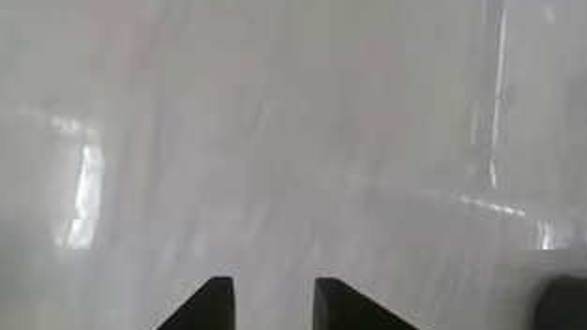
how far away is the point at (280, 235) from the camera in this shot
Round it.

0.23 metres.

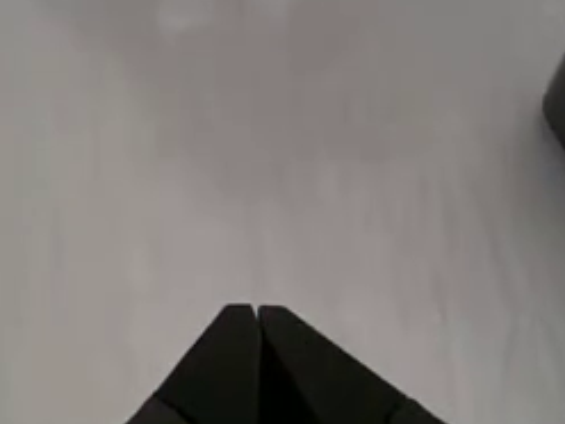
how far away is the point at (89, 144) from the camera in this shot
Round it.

0.24 metres.

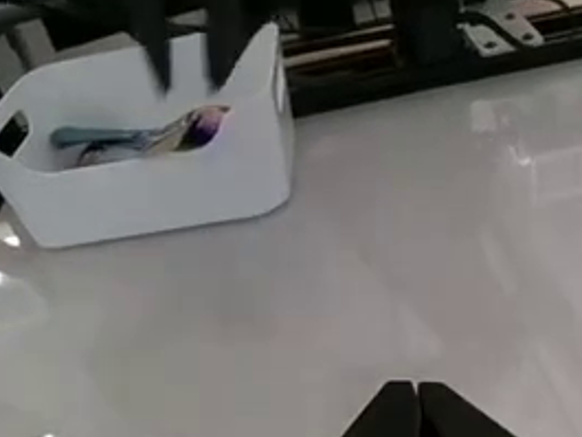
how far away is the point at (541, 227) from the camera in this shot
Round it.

0.40 metres.

